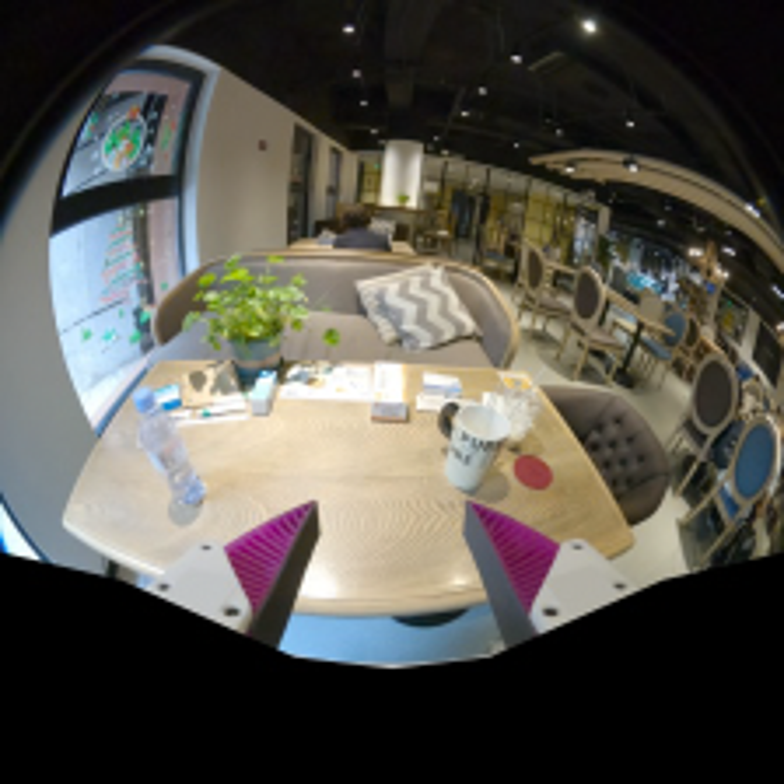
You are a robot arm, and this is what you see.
Input: Moving the potted green plant away from the photo's centre by pushing: which side is the pusher on, right or left?
Output: right
Input: If my eyes are on the white cup and I'm where the camera is, should I glance right or left to spot the potted green plant?
Output: left
Input: If the gripper ignored the item closer to the image's top edge, which of the potted green plant or the white cup would it pick?
Output: the white cup
